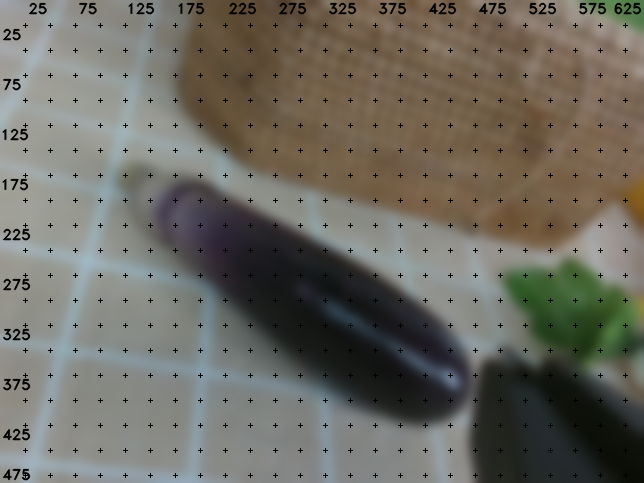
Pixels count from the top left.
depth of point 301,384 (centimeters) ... 24
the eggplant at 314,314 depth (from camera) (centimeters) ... 21
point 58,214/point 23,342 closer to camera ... point 23,342
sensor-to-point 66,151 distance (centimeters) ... 27
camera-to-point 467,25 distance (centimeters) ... 24
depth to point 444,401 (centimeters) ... 21
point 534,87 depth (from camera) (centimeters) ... 26
